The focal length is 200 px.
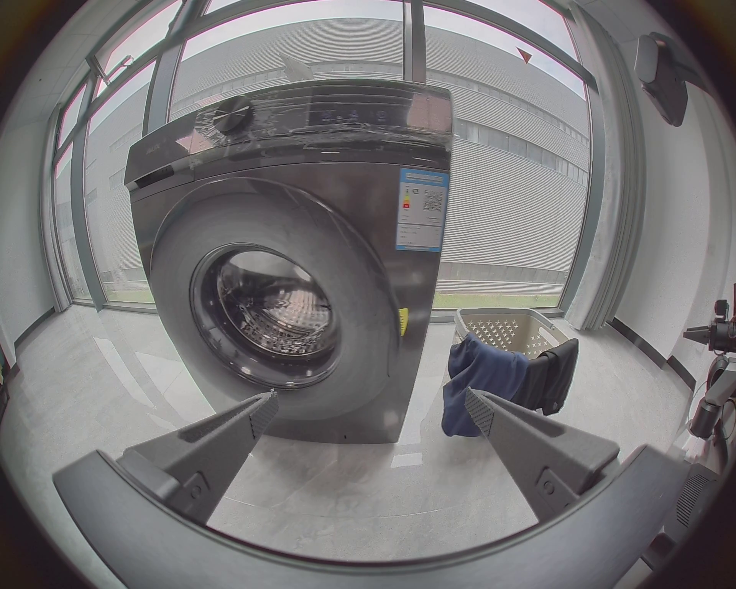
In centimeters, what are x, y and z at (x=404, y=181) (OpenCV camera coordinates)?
(4.8, -14.4, 23.3)

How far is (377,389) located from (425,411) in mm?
443

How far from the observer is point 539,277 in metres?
1.195

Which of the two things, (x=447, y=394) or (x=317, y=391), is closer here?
(x=317, y=391)

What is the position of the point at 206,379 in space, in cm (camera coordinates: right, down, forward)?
(-37.1, 19.7, 36.0)

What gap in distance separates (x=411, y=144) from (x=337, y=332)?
0.294 meters

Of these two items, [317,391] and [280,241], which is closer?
[280,241]

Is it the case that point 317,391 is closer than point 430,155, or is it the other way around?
point 430,155

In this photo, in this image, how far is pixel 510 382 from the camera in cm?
40.9

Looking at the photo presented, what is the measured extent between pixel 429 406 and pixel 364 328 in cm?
57.3

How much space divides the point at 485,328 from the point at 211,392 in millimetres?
920

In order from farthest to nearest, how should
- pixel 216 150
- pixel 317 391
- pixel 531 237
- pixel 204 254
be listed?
pixel 531 237, pixel 317 391, pixel 204 254, pixel 216 150

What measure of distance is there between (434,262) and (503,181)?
111.2 cm

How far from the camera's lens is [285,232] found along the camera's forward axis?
24.3 cm

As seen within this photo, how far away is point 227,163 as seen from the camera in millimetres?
209

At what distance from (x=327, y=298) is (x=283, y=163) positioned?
0.198 meters

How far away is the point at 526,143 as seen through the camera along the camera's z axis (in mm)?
802

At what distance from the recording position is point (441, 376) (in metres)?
0.804

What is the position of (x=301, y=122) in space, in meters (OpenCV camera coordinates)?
(-0.081, -0.212, 0.191)

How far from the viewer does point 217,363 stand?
35.1 centimetres

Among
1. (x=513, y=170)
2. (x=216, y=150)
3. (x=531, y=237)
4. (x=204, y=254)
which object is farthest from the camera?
(x=531, y=237)

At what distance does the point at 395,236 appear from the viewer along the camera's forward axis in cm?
26.6

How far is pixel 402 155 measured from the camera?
0.218 metres
